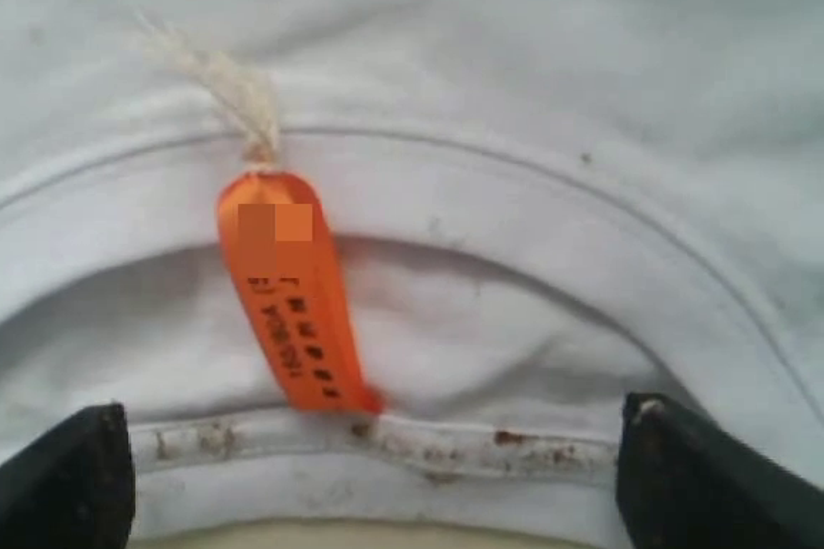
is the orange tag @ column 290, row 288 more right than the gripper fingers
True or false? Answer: false
